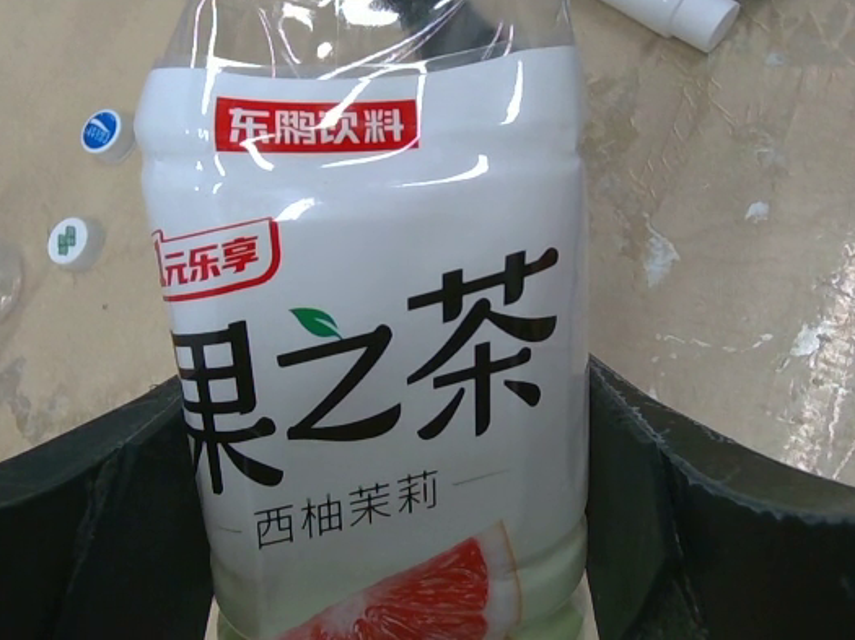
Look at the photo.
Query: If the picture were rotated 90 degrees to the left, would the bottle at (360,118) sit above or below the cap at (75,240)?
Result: above
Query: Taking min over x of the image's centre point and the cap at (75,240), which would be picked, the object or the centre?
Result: the object
